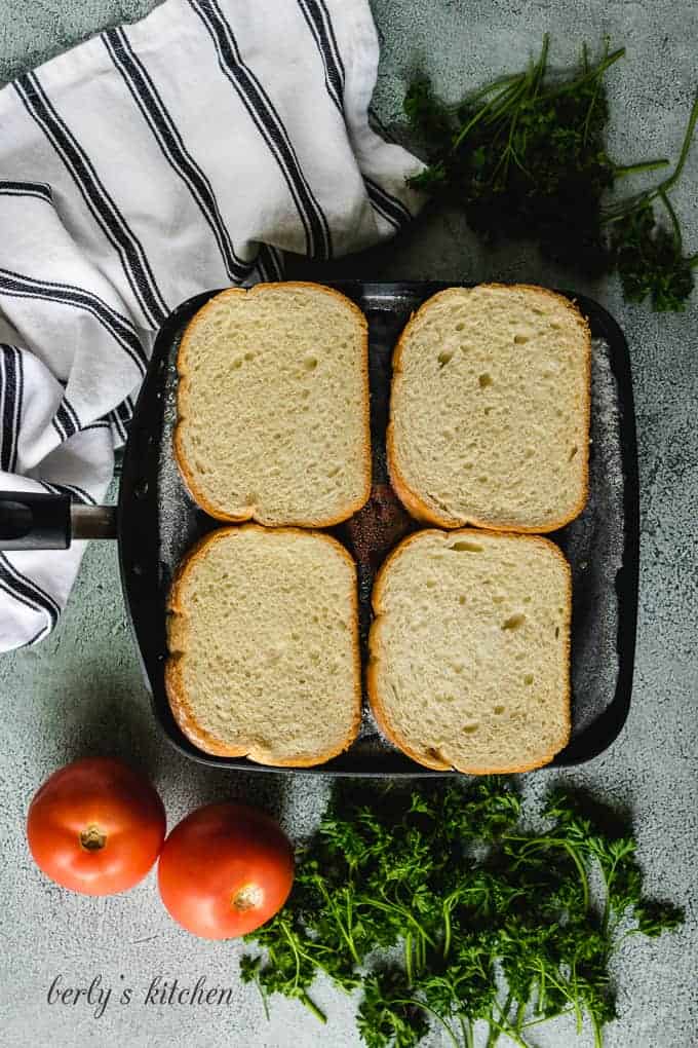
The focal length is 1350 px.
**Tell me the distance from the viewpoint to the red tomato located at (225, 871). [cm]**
around 71.4 cm

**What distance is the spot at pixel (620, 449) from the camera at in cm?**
around 70.3 cm

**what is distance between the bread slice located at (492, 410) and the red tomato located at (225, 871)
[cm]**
around 28.0 cm

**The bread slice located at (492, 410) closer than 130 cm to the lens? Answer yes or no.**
yes

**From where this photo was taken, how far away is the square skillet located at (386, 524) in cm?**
around 71.8 cm

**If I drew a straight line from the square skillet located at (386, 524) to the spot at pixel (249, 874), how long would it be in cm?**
around 19.9 cm

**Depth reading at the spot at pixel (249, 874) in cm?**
around 71.5 cm

